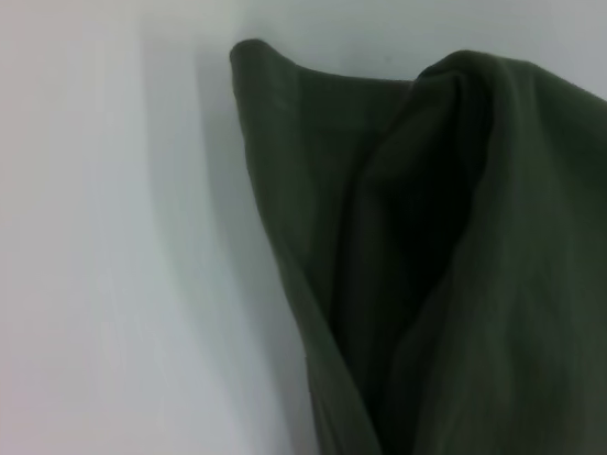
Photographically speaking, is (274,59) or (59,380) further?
(274,59)

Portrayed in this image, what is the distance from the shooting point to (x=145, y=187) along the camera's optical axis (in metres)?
0.18

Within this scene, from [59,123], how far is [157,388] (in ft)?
0.25

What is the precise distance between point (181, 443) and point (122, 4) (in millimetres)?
123

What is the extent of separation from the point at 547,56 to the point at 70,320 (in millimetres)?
205

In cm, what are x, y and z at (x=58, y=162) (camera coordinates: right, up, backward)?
(-6.4, 1.7, -17.6)

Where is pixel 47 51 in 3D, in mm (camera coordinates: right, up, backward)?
(-69, 47, -180)

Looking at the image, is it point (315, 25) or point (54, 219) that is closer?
point (54, 219)

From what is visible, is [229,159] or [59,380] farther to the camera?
[229,159]

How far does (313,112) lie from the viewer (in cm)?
20.5

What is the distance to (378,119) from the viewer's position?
0.21 m

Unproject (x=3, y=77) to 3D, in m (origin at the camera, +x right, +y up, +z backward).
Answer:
(-0.078, 0.039, -0.174)

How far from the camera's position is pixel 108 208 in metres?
0.18

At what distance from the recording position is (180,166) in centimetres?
19.1

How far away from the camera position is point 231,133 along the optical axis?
201 millimetres

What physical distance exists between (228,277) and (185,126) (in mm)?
45

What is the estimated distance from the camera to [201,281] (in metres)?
0.19

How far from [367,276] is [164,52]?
0.09 m

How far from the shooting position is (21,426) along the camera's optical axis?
0.16 metres

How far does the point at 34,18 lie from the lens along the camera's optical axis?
181mm
